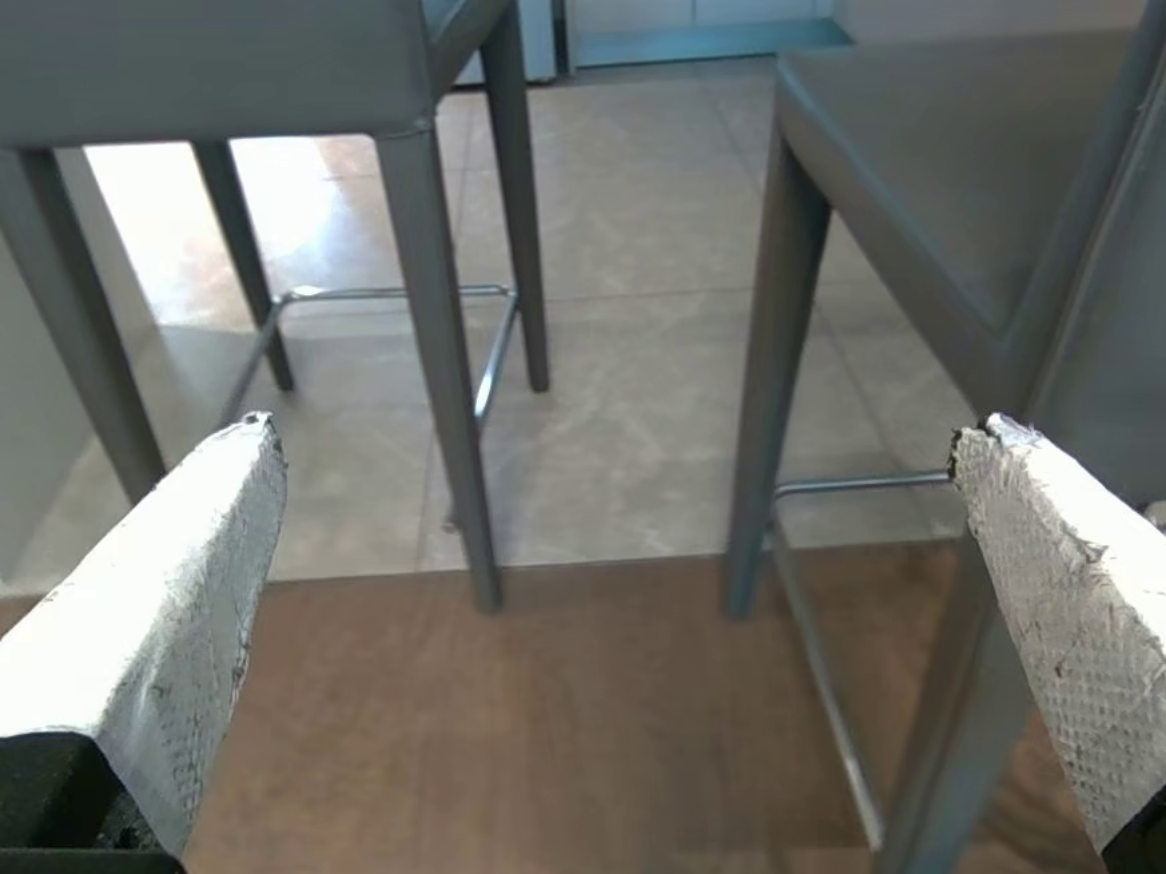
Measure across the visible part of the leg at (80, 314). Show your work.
True size: about 5.3 cm
Endpoints: (48, 329), (108, 302)
Apparent size = sqrt((108 - 48)^2 + (329 - 302)^2) = 66 px
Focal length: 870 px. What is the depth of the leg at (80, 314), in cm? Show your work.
Distance from the camera = focal length * true size / apparent size = 870 * 5.3 / 66 = 69.9 cm
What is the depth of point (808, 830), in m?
0.753
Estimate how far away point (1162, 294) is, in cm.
24.2
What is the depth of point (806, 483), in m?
1.030
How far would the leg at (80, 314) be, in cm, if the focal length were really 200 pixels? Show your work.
Distance from the camera = focal length * true size / apparent size = 200 * 5.3 / 66 = 16.1 cm
